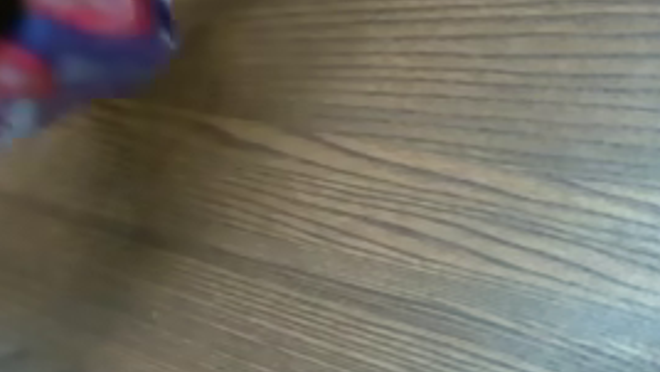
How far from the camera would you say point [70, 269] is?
approx. 49.3 cm
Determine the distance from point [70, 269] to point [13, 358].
approx. 6.9 cm
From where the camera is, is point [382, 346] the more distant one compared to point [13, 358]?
no
